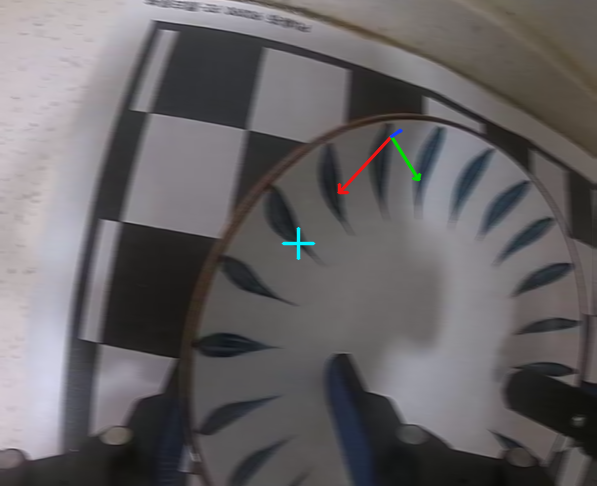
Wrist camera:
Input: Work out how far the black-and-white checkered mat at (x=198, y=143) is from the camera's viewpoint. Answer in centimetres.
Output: 14.4 centimetres
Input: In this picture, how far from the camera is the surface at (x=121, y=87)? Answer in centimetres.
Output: 14.3 centimetres
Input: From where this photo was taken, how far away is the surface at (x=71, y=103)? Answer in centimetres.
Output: 14.0 centimetres
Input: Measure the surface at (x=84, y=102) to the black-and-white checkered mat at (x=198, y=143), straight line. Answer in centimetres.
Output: 6.0 centimetres
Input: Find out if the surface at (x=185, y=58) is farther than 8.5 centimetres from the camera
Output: yes
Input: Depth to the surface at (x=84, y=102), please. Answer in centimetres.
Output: 14.0 centimetres
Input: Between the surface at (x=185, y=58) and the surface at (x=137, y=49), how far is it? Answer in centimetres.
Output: 2.5 centimetres
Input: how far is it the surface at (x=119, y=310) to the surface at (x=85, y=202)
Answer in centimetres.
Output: 4.6 centimetres
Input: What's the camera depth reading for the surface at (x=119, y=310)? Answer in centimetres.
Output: 13.0 centimetres
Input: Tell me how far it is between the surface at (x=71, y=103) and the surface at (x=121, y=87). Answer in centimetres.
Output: 2.5 centimetres
